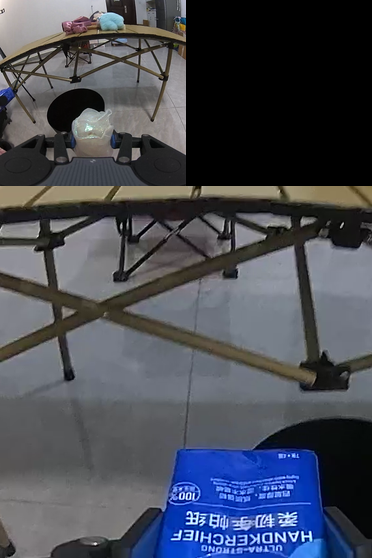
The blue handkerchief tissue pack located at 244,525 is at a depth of 0.13 metres.
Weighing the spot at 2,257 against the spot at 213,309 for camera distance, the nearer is the spot at 213,309.
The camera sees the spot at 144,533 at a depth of 0.12 metres.
